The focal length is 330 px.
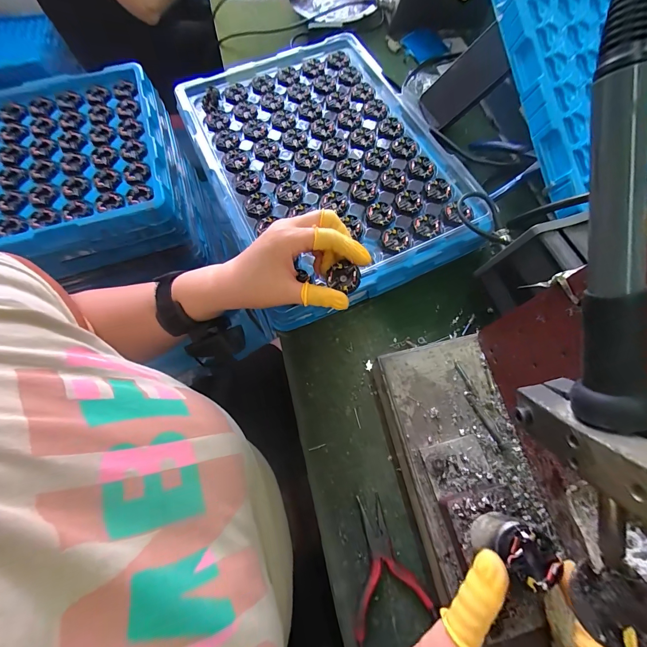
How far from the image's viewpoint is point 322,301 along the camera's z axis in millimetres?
287

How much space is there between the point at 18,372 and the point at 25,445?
4.8 cm

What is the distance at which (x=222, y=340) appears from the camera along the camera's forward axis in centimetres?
33.9

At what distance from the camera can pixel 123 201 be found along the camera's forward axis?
395mm

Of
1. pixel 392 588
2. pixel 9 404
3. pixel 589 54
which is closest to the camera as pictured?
pixel 9 404

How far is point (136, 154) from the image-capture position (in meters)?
0.424

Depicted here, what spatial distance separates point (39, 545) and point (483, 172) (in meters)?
0.564

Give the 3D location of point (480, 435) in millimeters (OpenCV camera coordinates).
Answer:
(135, 96, 281)

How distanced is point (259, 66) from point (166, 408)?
472mm

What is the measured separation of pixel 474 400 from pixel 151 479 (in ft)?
0.855

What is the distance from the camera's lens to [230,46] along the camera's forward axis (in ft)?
1.829

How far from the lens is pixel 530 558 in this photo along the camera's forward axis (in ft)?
0.617

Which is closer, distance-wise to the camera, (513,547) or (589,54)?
(513,547)

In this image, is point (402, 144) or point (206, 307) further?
point (402, 144)

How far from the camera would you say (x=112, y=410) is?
21.3 centimetres

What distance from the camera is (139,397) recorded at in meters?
0.236

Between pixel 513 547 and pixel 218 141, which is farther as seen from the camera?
pixel 218 141

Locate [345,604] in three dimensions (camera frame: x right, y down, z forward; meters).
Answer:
(0.019, 0.238, 0.276)

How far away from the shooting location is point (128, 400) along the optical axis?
228 mm

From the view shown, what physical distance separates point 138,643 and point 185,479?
0.269 feet

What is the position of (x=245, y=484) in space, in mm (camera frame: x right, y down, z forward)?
(-64, 133, 269)

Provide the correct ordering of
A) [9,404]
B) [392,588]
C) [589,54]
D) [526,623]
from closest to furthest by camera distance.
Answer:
[9,404]
[526,623]
[392,588]
[589,54]

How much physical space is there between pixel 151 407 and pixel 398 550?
0.246 m
